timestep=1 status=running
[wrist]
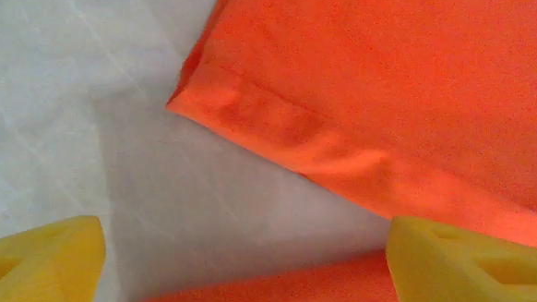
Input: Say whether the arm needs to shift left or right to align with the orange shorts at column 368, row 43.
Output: right
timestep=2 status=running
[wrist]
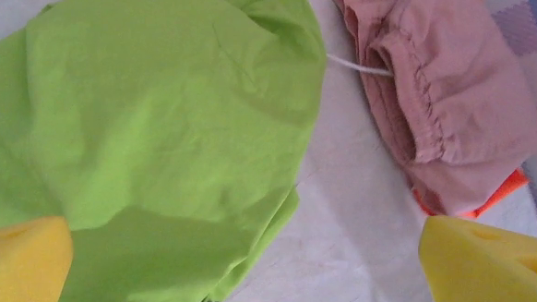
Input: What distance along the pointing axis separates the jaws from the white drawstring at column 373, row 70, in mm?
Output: 353 millimetres
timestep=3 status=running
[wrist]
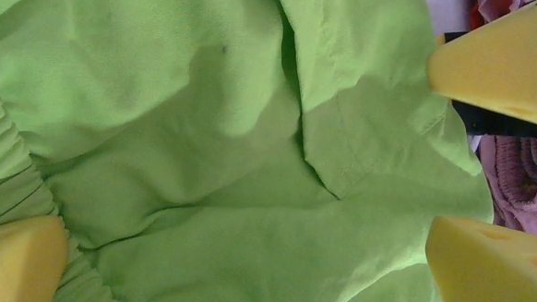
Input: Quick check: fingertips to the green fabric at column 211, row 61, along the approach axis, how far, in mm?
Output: 36 millimetres
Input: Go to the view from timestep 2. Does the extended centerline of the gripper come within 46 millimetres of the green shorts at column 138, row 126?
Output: no
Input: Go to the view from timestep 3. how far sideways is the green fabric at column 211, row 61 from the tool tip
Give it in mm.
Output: 10 millimetres to the left
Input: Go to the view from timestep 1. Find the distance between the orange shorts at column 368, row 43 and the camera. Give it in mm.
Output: 150 millimetres
